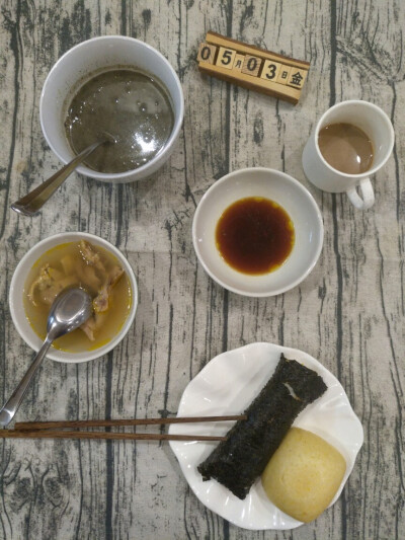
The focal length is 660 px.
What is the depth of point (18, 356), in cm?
68.5
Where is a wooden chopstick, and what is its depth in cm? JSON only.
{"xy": [122, 422], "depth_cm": 66.3}
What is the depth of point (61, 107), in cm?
63.2
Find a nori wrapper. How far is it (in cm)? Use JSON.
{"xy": [262, 427], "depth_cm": 64.4}
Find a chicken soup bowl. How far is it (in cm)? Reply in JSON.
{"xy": [57, 274], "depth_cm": 65.6}
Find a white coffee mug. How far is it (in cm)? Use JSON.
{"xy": [336, 176], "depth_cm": 64.3}
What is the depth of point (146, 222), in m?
0.69
